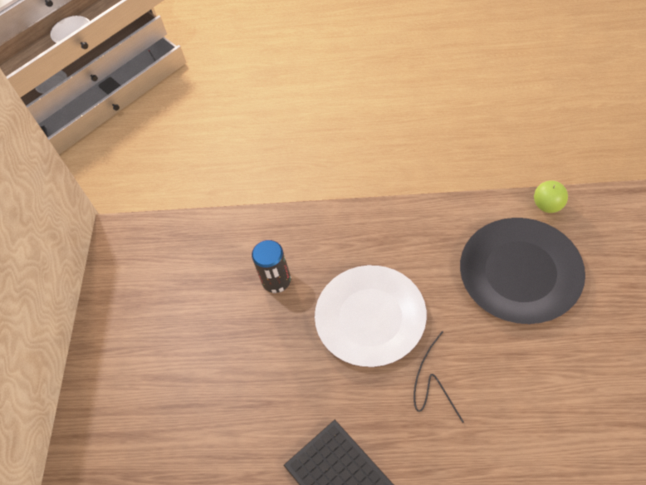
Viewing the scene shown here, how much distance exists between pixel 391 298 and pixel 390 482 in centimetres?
38.0

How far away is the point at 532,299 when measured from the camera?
4.695 feet

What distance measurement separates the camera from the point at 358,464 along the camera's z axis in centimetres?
128.0

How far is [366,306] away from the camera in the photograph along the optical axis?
1.462 metres

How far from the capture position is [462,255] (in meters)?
1.489

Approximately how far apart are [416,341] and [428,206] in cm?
34.6

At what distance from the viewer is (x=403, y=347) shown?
1.393 metres

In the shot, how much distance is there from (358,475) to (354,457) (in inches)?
1.34

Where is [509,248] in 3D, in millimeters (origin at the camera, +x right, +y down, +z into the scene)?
(406, 14, 1499)

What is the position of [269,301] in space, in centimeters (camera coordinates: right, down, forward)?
(-11.6, 12.9, 149.6)

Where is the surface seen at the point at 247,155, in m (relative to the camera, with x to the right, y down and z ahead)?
(-0.294, -0.336, 2.667)

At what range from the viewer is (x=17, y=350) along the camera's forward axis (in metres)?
1.283

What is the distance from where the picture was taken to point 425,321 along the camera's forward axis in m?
1.413

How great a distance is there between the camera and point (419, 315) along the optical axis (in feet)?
4.675

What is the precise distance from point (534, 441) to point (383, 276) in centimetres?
44.6

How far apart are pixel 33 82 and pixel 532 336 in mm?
1969

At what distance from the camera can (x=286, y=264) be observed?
4.769 ft

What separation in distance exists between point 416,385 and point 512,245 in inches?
15.21
